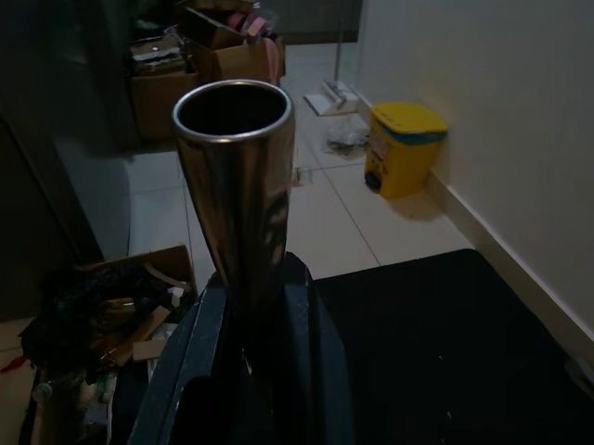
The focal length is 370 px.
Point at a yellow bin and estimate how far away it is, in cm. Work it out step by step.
Pixel: (406, 133)
Edge pixels: (369, 147), (434, 154)
Span in the image = √((434 - 369)² + (154 - 147)²) = 65 px
Actual span ≈ 22.4 cm
Depth = focal length × actual span / span in the image = 370 × 22.4 / 65 = 127.5 cm
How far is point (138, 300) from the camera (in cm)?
75.7
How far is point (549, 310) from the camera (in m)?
0.960
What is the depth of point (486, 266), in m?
1.137
